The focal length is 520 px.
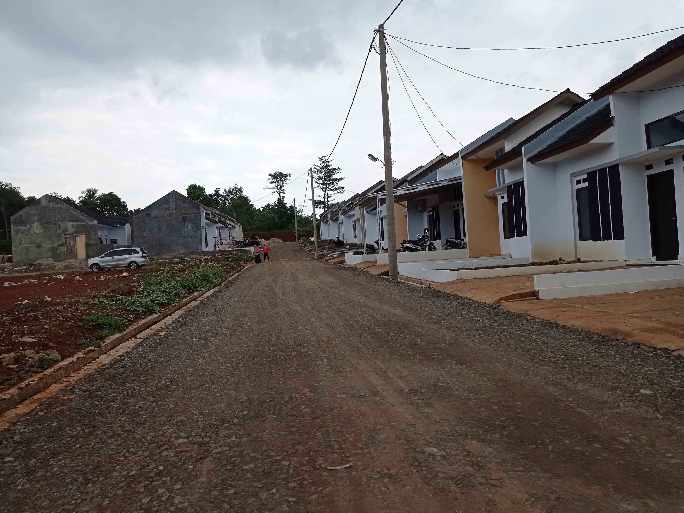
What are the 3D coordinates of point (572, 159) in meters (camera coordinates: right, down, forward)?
(7.03, -2.96, 15.89)

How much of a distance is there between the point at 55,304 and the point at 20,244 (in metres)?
36.8

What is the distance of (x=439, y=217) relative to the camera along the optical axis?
1182 inches

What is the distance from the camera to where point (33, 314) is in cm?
945

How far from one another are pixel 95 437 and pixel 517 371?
4063 millimetres

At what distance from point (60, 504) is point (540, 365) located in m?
4.65

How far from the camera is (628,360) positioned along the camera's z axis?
18.7 feet

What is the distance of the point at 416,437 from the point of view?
12.4 feet

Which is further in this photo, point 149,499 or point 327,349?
point 327,349

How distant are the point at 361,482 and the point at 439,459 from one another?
0.58 meters

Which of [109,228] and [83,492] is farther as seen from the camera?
[109,228]

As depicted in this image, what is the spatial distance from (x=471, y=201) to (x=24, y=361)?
18.5 meters

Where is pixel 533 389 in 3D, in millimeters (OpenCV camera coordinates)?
(1770, 1233, 4805)

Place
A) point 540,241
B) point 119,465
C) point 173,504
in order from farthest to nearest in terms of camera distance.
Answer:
point 540,241, point 119,465, point 173,504

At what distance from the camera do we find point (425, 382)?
17.0 ft

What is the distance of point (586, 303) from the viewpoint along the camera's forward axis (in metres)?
9.07

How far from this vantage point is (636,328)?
6.71 metres

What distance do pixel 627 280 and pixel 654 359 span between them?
208 inches

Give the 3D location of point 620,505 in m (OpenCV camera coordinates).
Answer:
(1.48, 1.32, 2.77)

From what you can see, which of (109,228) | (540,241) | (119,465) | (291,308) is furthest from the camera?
(109,228)

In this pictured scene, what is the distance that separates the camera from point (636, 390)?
469cm

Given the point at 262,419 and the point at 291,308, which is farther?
the point at 291,308

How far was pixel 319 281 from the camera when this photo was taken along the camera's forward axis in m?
18.7
